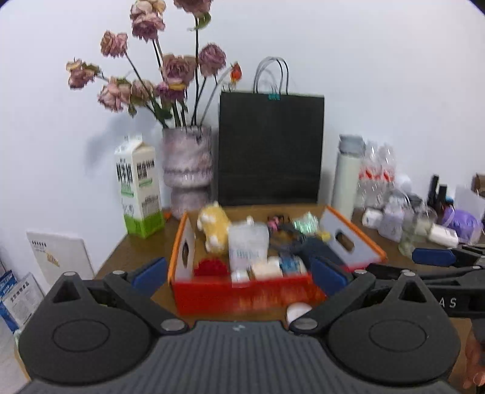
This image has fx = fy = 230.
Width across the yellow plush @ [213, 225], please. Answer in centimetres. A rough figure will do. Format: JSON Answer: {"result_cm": 6}
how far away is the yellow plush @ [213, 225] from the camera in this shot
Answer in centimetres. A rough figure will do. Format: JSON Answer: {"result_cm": 42}
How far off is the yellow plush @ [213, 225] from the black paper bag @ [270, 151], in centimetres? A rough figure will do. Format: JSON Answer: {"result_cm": 23}
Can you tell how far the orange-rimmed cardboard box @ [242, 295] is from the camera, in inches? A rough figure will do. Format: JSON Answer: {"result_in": 11}
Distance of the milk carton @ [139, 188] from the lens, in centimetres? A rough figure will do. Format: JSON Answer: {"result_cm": 45}
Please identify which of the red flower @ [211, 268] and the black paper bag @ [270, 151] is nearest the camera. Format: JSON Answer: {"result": "red flower"}
